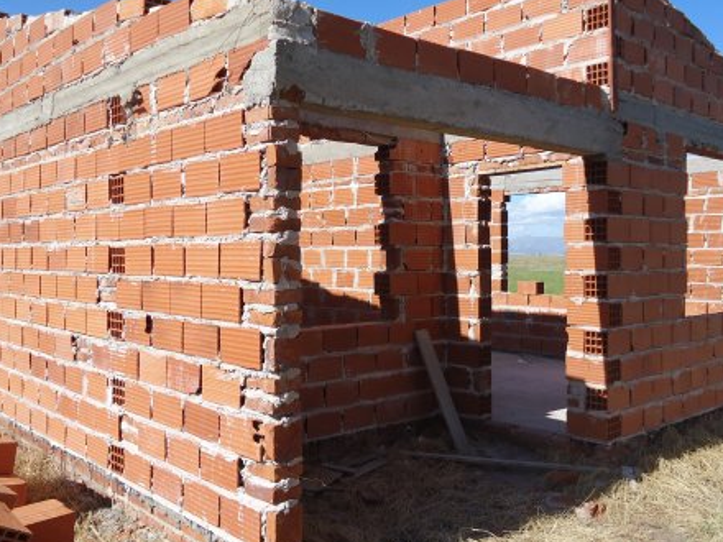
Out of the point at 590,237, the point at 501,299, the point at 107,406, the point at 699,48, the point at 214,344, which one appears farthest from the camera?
the point at 501,299

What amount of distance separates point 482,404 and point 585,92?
266 centimetres

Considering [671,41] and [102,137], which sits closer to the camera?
[102,137]

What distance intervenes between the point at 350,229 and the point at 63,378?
2.64 m

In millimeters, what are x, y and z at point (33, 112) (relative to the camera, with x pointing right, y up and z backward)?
(-2446, 1183, -5226)

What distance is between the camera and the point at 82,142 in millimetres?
4580

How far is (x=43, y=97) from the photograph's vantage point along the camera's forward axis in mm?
5114

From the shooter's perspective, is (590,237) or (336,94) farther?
(590,237)

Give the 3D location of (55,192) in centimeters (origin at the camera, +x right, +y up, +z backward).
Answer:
(-213, 54, -488)

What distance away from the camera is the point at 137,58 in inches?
163

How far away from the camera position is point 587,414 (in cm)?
539

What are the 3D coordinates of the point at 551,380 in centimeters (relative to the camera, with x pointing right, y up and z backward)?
(216, -125, -832)

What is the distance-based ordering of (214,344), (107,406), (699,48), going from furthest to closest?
(699,48) → (107,406) → (214,344)

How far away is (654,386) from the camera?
5.83 meters

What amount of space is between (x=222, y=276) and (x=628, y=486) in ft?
10.3

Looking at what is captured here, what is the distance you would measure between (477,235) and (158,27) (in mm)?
3159

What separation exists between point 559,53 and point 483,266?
180cm

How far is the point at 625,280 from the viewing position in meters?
5.49

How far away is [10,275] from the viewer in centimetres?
554

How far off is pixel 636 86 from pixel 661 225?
1.14 meters

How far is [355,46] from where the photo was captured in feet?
12.3

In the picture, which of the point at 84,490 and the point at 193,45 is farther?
the point at 84,490

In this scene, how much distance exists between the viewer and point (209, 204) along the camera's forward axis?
11.7ft
